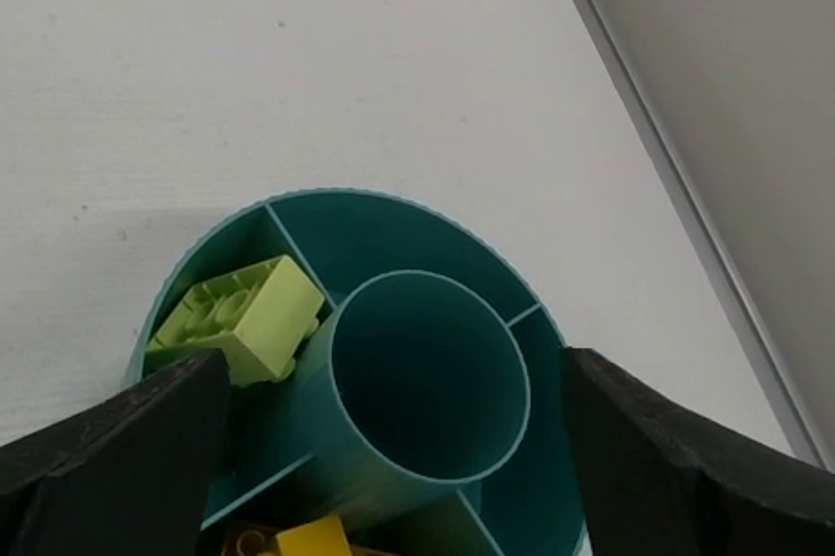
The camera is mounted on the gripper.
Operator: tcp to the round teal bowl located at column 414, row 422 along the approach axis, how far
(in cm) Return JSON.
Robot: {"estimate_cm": 4.2}
